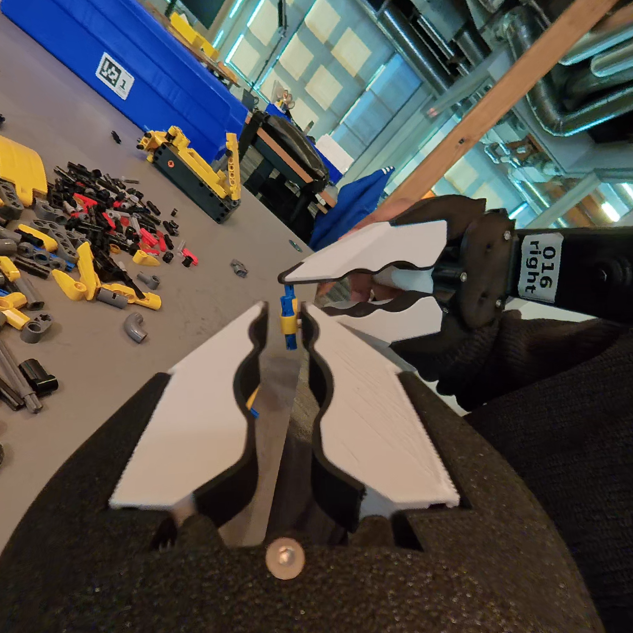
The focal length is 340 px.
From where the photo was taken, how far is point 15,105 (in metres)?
0.281

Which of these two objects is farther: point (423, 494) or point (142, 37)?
point (142, 37)

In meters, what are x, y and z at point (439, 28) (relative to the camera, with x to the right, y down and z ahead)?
(1.458, -3.468, 4.576)

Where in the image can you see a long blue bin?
[109, 31]

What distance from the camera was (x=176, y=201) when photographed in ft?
1.261

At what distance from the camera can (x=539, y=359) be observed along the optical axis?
384mm

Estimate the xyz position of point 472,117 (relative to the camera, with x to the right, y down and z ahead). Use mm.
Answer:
(1074, -1377, 2619)

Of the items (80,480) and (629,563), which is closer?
(80,480)

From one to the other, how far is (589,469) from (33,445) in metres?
0.320

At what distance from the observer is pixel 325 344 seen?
4.26 inches

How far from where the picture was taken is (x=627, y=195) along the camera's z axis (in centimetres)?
349.2

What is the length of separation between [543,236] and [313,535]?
0.220 metres

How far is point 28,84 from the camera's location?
32.4 centimetres

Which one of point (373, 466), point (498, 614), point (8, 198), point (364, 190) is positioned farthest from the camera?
point (364, 190)

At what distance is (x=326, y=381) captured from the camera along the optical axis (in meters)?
0.093

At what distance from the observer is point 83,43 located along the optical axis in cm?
41.8

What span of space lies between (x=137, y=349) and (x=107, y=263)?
0.067 m

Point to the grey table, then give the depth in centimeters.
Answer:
(92, 343), 17.0 centimeters

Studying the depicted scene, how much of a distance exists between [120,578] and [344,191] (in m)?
2.202
